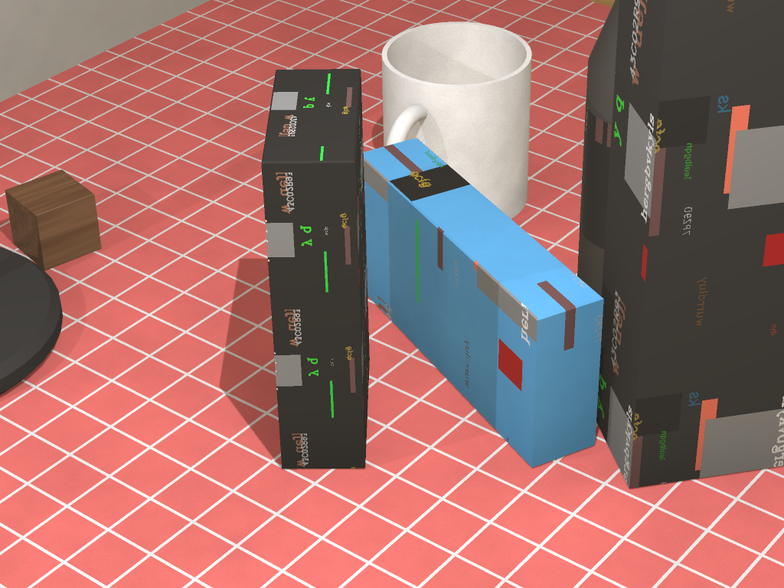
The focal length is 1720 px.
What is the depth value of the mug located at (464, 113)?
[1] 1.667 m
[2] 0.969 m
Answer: 2
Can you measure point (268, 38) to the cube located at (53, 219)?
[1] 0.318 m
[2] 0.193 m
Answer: 1
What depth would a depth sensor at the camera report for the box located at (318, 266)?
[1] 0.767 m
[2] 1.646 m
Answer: 1
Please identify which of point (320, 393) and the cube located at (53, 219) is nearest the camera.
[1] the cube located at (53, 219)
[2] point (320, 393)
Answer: 2
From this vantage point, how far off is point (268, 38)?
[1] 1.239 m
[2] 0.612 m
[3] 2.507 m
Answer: 1
